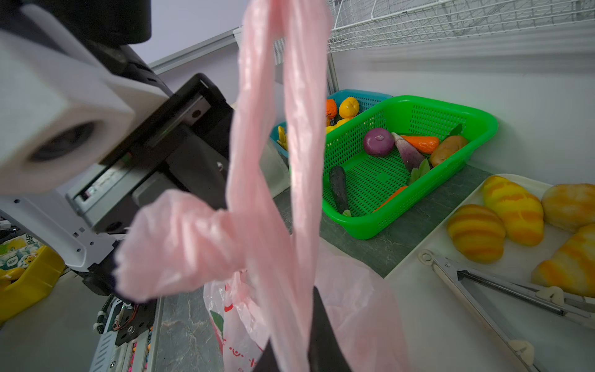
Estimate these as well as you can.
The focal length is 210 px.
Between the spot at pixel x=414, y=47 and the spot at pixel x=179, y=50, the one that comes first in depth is the spot at pixel x=414, y=47.
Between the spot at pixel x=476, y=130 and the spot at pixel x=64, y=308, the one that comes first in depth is the spot at pixel x=476, y=130.
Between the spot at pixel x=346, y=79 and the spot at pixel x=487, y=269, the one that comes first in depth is the spot at pixel x=487, y=269.
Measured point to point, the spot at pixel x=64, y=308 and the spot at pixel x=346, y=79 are 1041 millimetres apart.
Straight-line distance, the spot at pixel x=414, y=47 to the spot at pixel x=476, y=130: 225 millimetres.
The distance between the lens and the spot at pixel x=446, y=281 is 277 millimetres.
